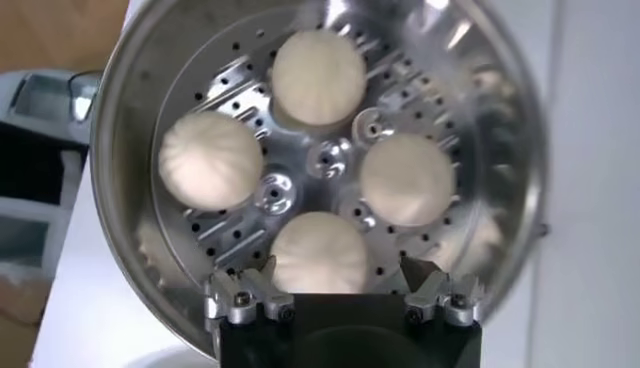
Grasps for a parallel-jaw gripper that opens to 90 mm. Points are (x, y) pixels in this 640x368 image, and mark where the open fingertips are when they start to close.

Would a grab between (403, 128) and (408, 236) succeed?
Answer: Yes

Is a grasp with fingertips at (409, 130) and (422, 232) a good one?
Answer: Yes

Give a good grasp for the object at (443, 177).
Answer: [[382, 130], [421, 232]]

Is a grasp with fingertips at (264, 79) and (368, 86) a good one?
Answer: Yes

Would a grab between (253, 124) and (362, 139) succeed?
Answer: No

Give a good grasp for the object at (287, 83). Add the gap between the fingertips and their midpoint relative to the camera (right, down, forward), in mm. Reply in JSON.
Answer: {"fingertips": [[263, 72], [370, 94]], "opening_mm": 90, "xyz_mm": [-5, -84, 271]}

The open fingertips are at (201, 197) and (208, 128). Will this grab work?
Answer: No

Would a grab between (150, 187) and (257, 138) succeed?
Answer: No

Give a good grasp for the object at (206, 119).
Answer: [[204, 221], [223, 106]]

